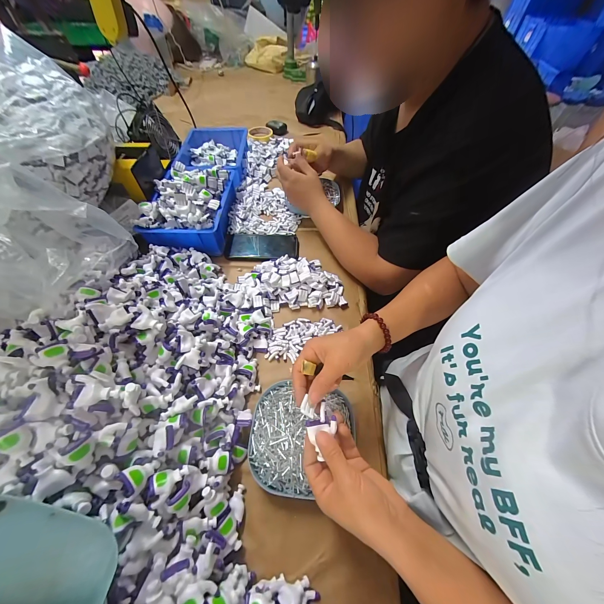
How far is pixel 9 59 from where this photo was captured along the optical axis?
0.49 metres

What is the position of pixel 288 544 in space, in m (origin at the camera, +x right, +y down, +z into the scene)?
(-0.017, 0.297, 0.312)

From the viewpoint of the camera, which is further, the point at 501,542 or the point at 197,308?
the point at 197,308

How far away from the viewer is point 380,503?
228 millimetres

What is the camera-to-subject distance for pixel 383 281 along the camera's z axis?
50.9 cm

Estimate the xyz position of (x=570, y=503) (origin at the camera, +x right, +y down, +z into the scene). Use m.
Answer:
(0.153, 0.115, 0.145)

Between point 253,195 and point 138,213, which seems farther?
point 253,195

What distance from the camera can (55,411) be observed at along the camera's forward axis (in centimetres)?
27.0

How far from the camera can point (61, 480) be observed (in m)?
0.25

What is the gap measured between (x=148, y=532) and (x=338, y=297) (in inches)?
16.56

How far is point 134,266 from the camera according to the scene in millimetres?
505

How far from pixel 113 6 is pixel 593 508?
4.046ft

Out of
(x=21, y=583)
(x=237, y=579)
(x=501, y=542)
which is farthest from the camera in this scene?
(x=237, y=579)

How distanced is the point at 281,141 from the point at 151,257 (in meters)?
0.69

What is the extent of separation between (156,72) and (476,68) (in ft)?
6.00

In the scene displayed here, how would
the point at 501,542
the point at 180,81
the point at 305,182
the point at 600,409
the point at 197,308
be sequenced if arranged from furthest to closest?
the point at 180,81, the point at 305,182, the point at 197,308, the point at 501,542, the point at 600,409

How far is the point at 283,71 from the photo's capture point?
5.446 ft

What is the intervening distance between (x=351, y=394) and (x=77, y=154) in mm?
615

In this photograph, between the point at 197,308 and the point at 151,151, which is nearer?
the point at 197,308

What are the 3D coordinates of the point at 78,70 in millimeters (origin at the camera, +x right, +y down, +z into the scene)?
(-976, -1009, 1111)

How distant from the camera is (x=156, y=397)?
32.1cm

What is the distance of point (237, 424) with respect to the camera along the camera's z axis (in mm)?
360

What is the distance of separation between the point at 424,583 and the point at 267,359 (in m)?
0.32
